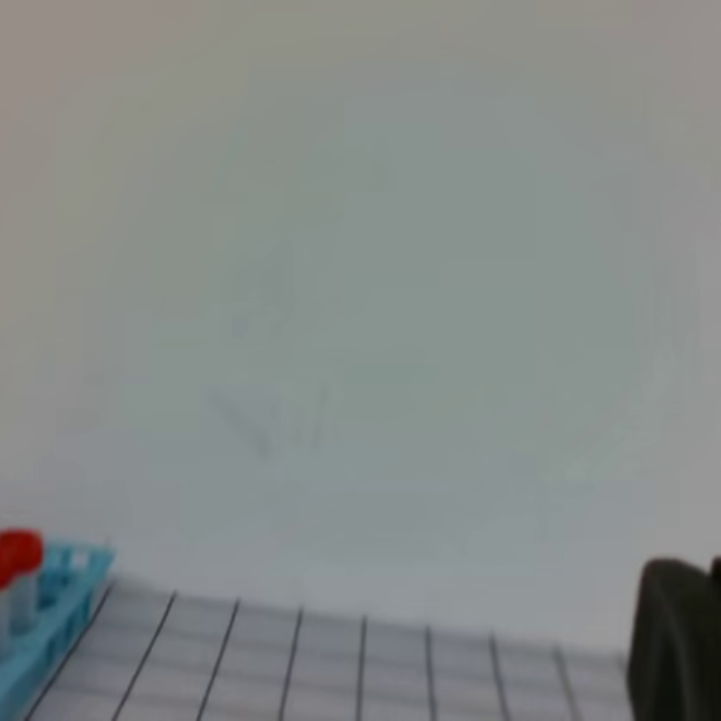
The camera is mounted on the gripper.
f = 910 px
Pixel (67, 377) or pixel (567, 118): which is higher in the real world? Pixel (567, 118).
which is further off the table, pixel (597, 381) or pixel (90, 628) Pixel (597, 381).
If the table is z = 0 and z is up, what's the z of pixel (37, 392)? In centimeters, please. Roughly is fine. 14 centimeters.
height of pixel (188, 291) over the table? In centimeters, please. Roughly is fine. 23 centimeters.
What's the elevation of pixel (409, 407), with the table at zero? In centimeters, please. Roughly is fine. 17 centimeters.
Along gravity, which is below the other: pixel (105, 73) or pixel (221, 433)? Pixel (221, 433).
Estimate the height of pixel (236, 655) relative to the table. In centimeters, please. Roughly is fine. 0 centimeters.
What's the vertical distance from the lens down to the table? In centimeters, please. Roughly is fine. 36 centimeters.
